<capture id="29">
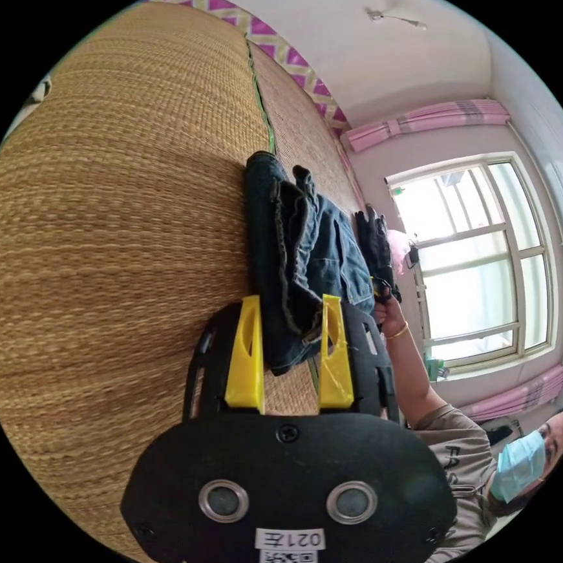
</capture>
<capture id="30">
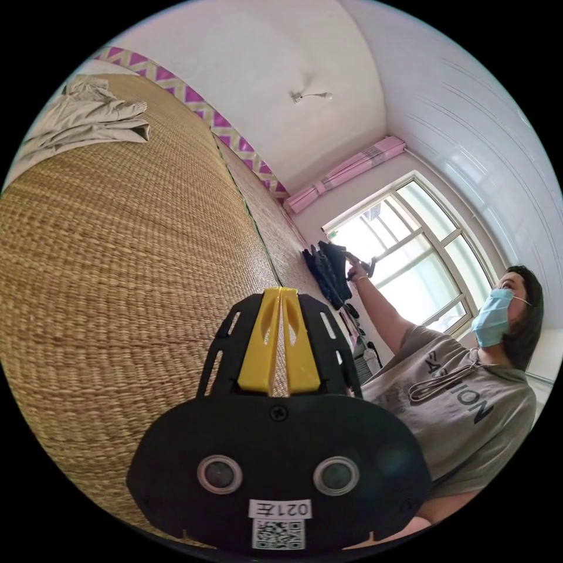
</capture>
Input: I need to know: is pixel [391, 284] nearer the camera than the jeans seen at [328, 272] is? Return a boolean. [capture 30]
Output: false
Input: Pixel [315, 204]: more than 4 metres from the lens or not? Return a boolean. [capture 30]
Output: false
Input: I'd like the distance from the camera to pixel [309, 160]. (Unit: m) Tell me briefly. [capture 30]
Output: Relative to the camera, pixel [309, 160] sits at a depth of 2.448 metres.
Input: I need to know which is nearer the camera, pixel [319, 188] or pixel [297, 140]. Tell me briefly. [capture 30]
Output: Weighing pixel [319, 188] against pixel [297, 140] for camera distance, the nearer is pixel [297, 140].
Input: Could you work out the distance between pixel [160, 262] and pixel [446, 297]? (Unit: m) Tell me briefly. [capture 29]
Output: The distance separating pixel [160, 262] and pixel [446, 297] is roughly 2.852 metres.
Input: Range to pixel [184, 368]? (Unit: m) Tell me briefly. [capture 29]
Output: The depth of pixel [184, 368] is 0.152 metres.
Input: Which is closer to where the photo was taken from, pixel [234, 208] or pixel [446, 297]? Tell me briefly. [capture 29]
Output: Of pixel [234, 208] and pixel [446, 297], nearest the camera position is pixel [234, 208].
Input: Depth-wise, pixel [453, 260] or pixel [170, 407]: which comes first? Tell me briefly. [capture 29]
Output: The nearer to the camera, of pixel [453, 260] and pixel [170, 407], is pixel [170, 407].
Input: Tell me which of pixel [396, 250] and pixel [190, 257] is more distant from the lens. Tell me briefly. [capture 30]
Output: Between pixel [396, 250] and pixel [190, 257], the more distant from the lens is pixel [396, 250].
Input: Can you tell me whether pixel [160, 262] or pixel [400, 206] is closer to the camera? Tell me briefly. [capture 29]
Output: Pixel [160, 262] and pixel [400, 206] differ in depth, and the closer of them is pixel [160, 262].
